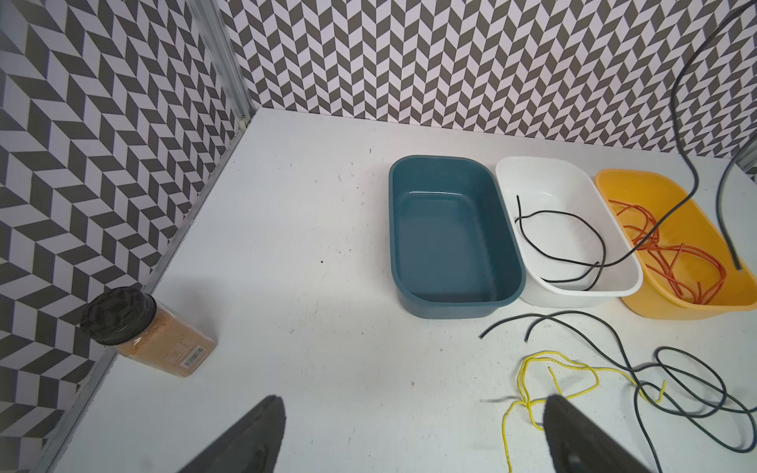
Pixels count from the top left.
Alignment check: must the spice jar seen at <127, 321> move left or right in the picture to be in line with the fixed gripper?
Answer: right
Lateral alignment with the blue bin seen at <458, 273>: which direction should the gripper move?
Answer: right
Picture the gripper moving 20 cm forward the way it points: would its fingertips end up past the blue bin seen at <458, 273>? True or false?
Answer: false
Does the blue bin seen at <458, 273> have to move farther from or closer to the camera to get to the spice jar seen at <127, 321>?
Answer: closer
